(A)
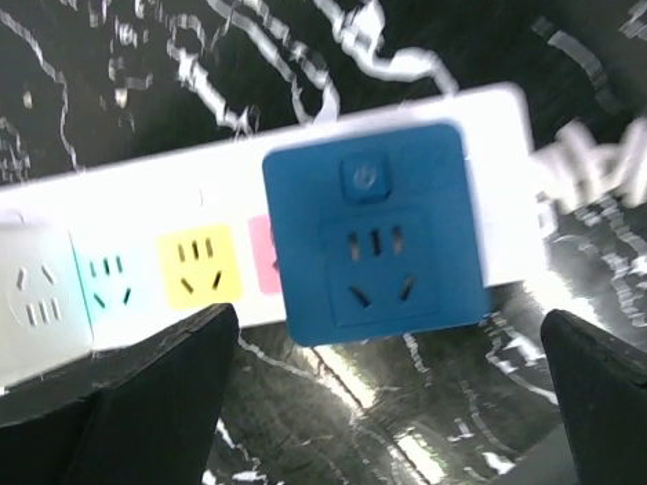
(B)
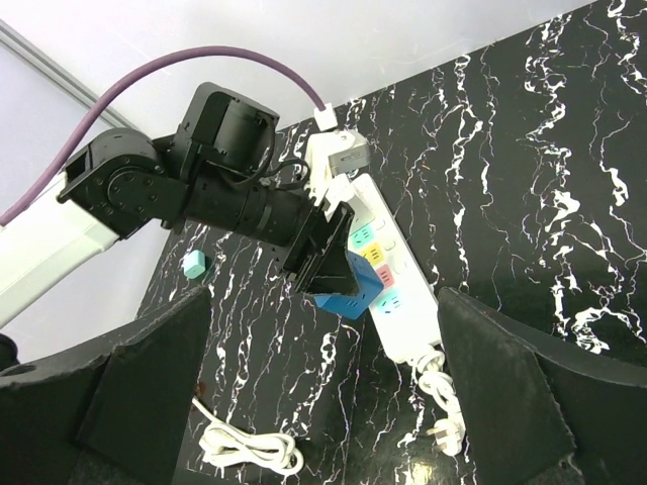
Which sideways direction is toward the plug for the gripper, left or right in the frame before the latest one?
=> left
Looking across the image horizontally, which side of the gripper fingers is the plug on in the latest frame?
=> right
